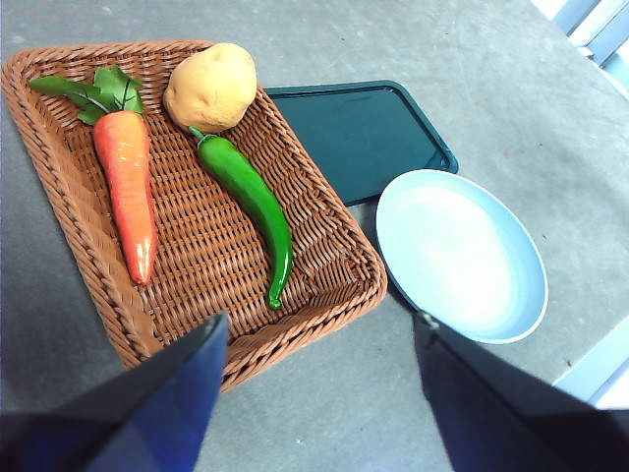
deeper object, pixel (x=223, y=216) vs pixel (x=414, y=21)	Pixel (x=414, y=21).
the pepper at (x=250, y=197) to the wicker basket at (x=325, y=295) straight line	10.2 centimetres.
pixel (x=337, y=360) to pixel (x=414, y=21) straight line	73.6 centimetres.
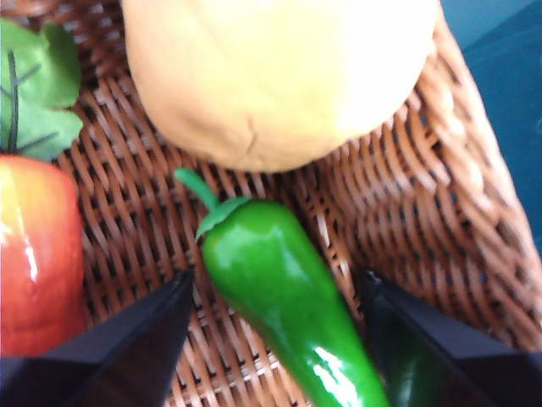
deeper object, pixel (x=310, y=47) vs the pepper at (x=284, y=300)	The pepper at (x=284, y=300).
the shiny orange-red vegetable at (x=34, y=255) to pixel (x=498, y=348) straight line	11.7 centimetres.
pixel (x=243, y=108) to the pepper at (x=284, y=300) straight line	5.9 centimetres.
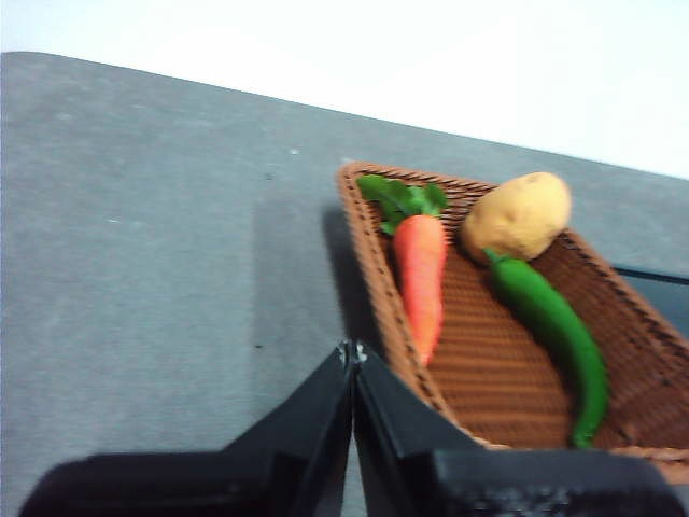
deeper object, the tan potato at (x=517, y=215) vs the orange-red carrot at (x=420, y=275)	The tan potato.
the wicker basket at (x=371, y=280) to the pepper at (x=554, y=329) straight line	14.1 centimetres.
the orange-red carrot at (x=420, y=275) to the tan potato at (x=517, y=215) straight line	10.6 centimetres.
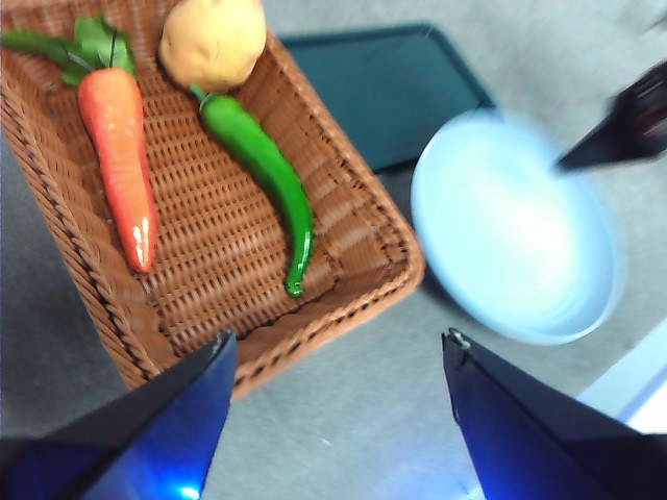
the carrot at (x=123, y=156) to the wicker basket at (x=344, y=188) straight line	14.6 centimetres.
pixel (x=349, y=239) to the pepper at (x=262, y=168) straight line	8.1 centimetres.
